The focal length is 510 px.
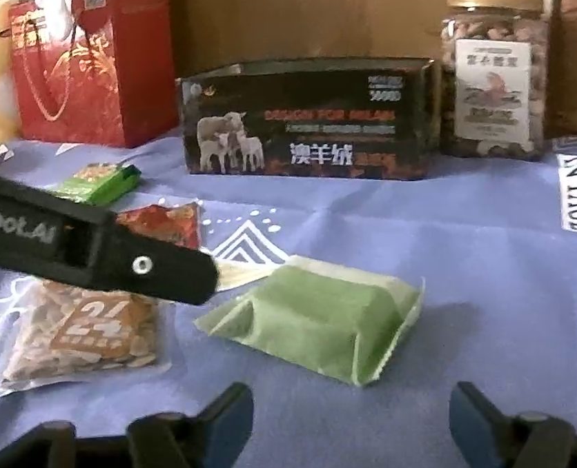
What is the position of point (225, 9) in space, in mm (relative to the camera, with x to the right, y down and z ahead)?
(-81, -269, 574)

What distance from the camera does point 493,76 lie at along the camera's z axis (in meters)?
0.390

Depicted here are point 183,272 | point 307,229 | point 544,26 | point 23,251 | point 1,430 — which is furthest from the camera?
point 544,26

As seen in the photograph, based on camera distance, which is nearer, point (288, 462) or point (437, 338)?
point (288, 462)

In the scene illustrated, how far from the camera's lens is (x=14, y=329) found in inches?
9.39

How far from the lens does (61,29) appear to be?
0.492m

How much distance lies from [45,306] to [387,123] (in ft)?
0.843

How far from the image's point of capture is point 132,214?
1.115ft

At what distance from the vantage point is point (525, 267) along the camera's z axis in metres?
0.234

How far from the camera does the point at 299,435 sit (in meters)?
0.167

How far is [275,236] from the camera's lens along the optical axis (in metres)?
0.302

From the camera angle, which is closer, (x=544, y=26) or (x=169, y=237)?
(x=169, y=237)

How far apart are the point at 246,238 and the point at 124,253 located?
0.168m

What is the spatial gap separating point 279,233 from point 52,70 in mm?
432

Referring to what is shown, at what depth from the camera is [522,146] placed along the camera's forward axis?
40.5cm

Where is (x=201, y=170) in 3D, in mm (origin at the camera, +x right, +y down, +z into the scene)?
(-74, -54, 432)

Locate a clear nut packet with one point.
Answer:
[87,333]

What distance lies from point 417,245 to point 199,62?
45.0cm
